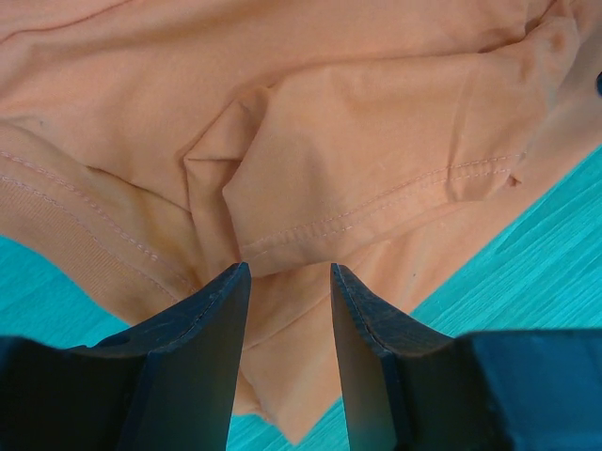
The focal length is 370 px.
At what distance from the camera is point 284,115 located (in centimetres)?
13.8

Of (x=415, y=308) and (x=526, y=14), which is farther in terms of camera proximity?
(x=415, y=308)

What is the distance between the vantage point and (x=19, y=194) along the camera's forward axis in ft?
0.443

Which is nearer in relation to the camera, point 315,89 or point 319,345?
point 315,89

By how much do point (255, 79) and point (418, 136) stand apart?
7.6cm

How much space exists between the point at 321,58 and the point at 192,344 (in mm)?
124

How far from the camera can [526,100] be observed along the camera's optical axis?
0.521 feet

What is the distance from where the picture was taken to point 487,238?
0.695 ft

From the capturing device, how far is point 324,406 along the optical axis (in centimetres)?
19.9

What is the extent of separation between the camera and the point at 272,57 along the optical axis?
144mm

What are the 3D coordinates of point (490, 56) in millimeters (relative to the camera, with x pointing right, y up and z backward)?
(79, 74, -154)

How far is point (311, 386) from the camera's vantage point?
0.189 metres

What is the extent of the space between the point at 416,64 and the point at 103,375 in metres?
0.159

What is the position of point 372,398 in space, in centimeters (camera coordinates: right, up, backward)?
(1.2, -2.9, -6.2)

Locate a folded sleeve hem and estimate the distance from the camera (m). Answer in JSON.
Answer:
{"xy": [376, 201], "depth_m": 0.163}

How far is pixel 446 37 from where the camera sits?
161mm

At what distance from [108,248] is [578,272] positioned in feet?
0.970

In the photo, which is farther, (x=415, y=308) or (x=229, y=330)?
(x=415, y=308)
